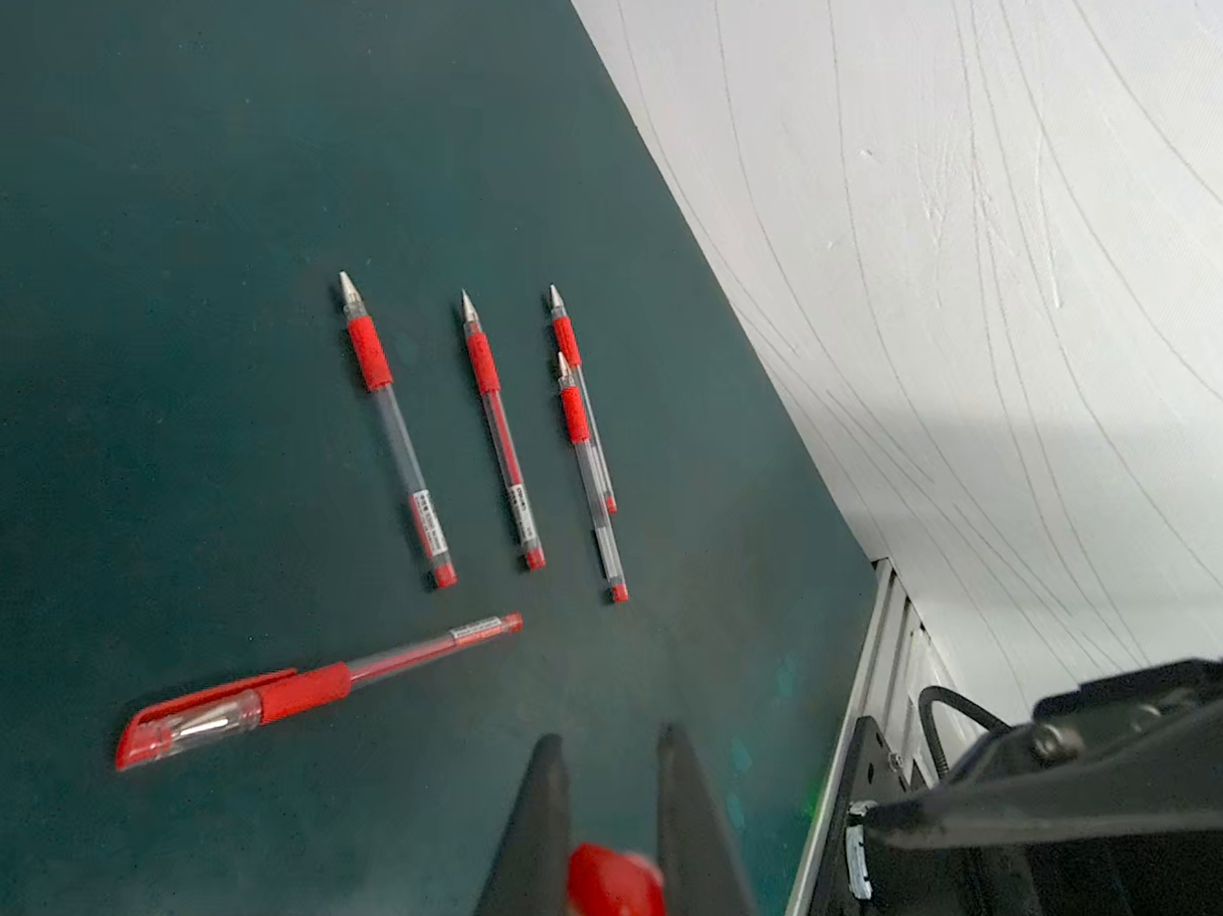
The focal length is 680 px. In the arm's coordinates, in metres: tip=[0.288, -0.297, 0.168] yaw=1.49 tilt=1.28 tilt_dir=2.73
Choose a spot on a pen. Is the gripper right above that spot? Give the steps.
Pen: pixel (474, 331)
Where the gripper would land: (174, 866)
Offset right in the image ≈ 0.060 m
Offset up in the image ≈ 0.217 m
Image right, in the arm's axes = (cos(yaw), sin(yaw)) = (cos(1.49), sin(1.49)) = (0.081, 0.997)
Image up, in the arm's axes = (-sin(yaw), cos(yaw)) = (-0.997, 0.081)
Move = offset right × image right + offset up × image up = 0.060 × (0.081, 0.997) + 0.217 × (-0.997, 0.081) = (-0.211, 0.077) m
Goal = tip + move = (0.288, -0.297) + (-0.211, 0.077) = (0.077, -0.220) m
Length of the move = √((-0.211)² + 0.077²) = 0.225 m
Lined up (within 0.02 m)? 0.225 ≥ 0.02, so no
